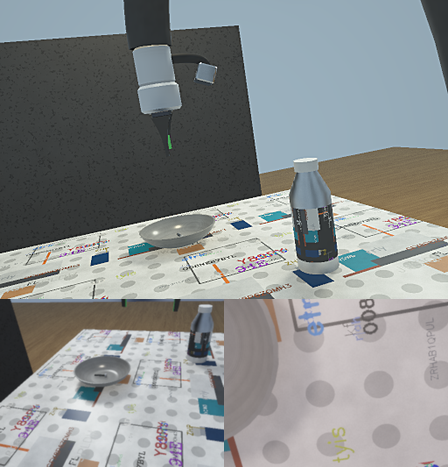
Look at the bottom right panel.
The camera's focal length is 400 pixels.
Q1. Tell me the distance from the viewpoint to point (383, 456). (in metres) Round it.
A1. The depth is 0.30 m.

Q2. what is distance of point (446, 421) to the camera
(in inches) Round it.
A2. 11 in.

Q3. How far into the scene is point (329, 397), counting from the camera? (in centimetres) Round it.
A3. Its depth is about 28 cm.

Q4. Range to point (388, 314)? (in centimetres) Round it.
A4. The camera is 26 cm from point (388, 314).

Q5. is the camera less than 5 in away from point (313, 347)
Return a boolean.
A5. false

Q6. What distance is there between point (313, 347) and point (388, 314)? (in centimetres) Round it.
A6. approx 5 cm

